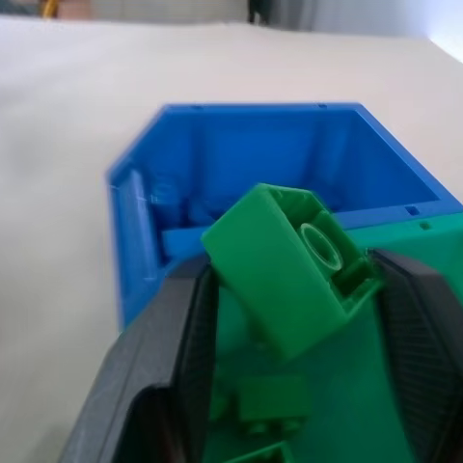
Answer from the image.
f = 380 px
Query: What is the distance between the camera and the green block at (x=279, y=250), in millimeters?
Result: 81 mm
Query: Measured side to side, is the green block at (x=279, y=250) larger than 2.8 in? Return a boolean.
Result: False
